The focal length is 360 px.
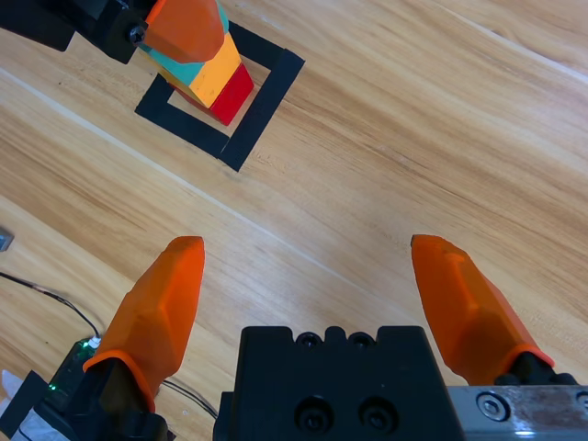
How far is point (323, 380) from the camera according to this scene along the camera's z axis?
0.071 metres

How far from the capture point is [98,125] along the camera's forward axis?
29.7 cm

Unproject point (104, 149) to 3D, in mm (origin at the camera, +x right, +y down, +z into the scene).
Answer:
(-157, -65, 296)

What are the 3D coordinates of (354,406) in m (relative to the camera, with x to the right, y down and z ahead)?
(0.011, 0.033, 0.066)

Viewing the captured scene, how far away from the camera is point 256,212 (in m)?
0.283

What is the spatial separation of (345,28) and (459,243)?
188mm

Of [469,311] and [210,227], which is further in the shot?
[210,227]

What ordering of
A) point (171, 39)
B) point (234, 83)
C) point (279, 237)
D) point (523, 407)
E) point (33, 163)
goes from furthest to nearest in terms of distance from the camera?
1. point (33, 163)
2. point (279, 237)
3. point (234, 83)
4. point (171, 39)
5. point (523, 407)

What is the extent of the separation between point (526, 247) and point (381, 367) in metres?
0.245

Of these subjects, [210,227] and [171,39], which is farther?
[210,227]

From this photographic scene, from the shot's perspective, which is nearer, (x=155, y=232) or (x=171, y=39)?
(x=171, y=39)

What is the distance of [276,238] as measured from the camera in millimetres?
281

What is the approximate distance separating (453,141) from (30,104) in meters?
0.349

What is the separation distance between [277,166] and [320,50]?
98mm

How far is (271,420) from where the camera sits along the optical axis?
0.064 meters

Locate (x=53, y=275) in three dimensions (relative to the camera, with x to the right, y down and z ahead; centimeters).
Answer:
(-20.0, 3.9, 29.7)

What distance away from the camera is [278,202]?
28.2cm

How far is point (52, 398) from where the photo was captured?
0.279 m

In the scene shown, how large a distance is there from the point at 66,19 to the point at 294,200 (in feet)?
0.616

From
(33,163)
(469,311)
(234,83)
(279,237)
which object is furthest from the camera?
(33,163)

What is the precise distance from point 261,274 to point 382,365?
212 mm

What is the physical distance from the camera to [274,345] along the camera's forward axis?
7.9 cm

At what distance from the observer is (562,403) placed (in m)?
0.073
